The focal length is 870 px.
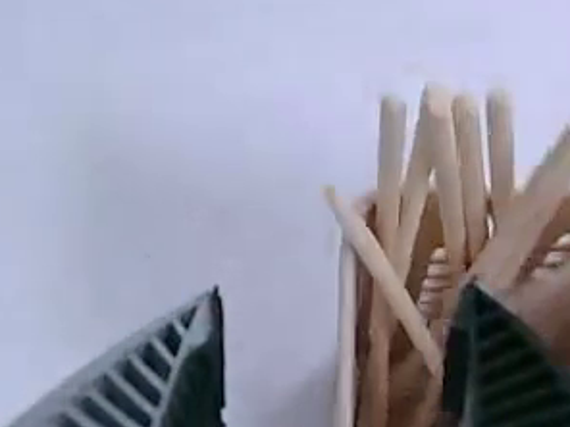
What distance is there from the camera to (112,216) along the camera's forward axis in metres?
0.361

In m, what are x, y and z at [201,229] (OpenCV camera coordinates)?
(-0.035, 0.007, 0.358)

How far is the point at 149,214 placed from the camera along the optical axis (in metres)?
0.361

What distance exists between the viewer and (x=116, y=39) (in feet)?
1.283

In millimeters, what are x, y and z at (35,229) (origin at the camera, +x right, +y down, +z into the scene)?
(-103, 7, 360)

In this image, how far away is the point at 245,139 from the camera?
1.224ft

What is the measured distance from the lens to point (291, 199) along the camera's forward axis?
0.363 meters

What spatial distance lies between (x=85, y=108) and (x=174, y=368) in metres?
0.285

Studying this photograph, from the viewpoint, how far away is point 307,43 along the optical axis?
389mm

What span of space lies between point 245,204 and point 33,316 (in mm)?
96

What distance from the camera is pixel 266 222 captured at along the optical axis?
0.359 m

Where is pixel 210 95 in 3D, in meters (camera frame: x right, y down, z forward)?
(-0.033, -0.052, 0.381)

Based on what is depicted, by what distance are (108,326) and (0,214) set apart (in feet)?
0.223

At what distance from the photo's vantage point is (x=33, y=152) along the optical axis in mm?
372

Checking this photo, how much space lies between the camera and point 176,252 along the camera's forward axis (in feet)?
1.166

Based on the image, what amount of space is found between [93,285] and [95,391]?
252 mm

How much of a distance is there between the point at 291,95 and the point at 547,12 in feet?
0.403
